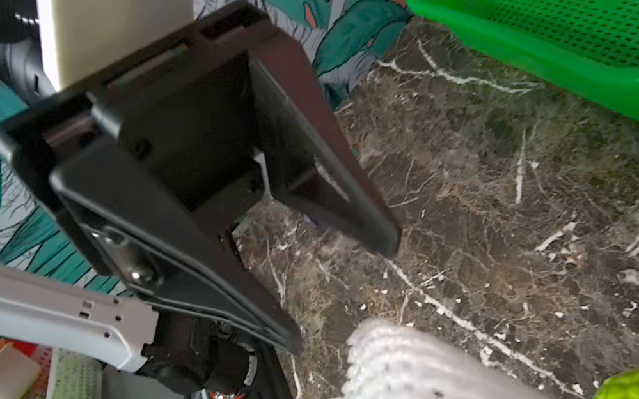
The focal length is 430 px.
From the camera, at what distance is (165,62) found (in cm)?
15.5

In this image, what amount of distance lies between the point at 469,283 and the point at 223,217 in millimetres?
297

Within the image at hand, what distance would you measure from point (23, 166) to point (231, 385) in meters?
0.436

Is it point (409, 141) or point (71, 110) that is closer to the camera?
point (71, 110)

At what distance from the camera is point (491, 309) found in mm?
378

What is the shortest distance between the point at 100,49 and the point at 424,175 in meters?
0.417

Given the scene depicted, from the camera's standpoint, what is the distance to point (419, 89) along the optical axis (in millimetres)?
602

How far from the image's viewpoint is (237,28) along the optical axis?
17.2 cm

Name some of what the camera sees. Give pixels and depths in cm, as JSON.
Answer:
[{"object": "green basket", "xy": [612, 75], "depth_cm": 30.8}]

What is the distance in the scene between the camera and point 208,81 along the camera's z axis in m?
0.155

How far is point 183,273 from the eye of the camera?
0.524ft

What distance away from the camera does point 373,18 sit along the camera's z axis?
2.423 ft

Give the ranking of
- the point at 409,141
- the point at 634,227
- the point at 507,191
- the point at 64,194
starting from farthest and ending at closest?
the point at 409,141, the point at 507,191, the point at 634,227, the point at 64,194

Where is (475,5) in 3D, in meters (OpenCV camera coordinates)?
(0.200, -0.224, 0.575)

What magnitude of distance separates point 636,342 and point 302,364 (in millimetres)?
343

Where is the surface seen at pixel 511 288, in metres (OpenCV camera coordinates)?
(0.178, 0.077, 0.376)

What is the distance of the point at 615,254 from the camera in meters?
0.332

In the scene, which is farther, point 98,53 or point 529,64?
point 529,64
